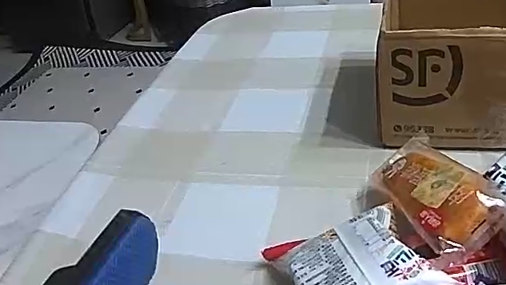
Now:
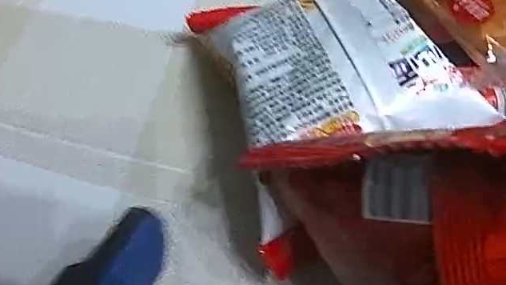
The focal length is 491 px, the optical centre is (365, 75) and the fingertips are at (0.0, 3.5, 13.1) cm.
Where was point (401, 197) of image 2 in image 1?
out of view
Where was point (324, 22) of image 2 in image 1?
[342, 246]
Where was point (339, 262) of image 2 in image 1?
out of view
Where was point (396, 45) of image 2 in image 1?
[384, 253]
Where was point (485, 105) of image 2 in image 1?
[445, 278]
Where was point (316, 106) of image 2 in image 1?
out of view
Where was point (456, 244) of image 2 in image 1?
out of view
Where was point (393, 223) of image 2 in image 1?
out of view
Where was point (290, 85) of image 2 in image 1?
out of view
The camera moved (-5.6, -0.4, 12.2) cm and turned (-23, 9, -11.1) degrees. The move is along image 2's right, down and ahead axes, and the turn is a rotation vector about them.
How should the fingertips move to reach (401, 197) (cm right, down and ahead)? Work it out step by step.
Match in image 1: out of view, so can't triangulate
Depth by eye ≈ 12.7 cm
Right of the camera = (x - centre x) × depth / focal length = (401 - 365) × 12.7 / 491 = 0.9 cm
Down from the camera = (y - centre y) × depth / focal length = (197 - 75) × 12.7 / 491 = 3.2 cm
Offset = (right, down, depth) - fingertips = (0.9, 3.2, 12.7) - (0.0, 3.5, 13.1) = (0.9, -0.3, -0.4) cm
Between the fingers? yes
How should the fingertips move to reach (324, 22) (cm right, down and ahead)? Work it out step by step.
Match in image 1: (342, 246)
Lens distortion: small
Without the rotation = (342, 246) rotated by (23, -9, 11.1) degrees = (253, 30)
Parallax in x = 253 - 324 = -71 px
Pixels from centre = 253 - 365 = -112 px
Depth = (focal length × move right - pixels from centre × move ahead) / parallax = (491 × (-5.6) - (-112) × 12.2) / (-71) = (-2749.6 - (-1366.4)) / (-71) = -1383.2 / (-71) = 19.5 cm
Right of the camera = (x - centre x) × depth / focal length = (324 - 365) × 19.5 / 491 = -1.6 cm
Down from the camera = (y - centre y) × depth / focal length = (22 - 75) × 19.5 / 491 = -2.1 cm
Offset = (right, down, depth) - fingertips = (-1.6, -2.1, 19.5) - (0.0, 3.5, 13.1) = (-1.6, -5.6, 6.4) cm
Between the fingers? no
